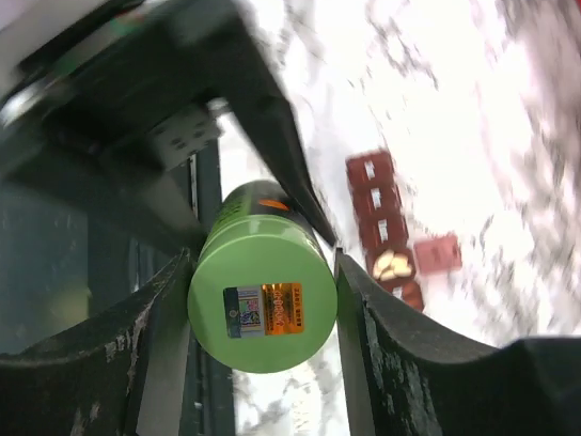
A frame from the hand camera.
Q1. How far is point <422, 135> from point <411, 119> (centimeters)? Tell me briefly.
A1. The distance from point <422, 135> to point <411, 119> is 1.9 cm.

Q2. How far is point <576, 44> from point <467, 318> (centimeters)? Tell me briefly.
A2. The distance from point <576, 44> to point <467, 318> is 25.9 cm.

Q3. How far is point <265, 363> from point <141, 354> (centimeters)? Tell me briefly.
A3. The distance from point <265, 363> to point <141, 354> is 6.8 cm.

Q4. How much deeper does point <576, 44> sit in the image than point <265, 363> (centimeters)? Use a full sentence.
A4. The depth offset of point <576, 44> relative to point <265, 363> is 22.3 cm.

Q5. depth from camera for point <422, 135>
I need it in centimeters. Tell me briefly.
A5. By my estimate, point <422, 135> is 38.7 cm from the camera.

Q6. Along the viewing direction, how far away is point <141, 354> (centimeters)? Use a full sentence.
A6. Seen from the camera, point <141, 354> lies at a depth of 8.1 cm.

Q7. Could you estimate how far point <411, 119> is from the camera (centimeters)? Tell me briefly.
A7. Point <411, 119> is at a depth of 39.2 cm.

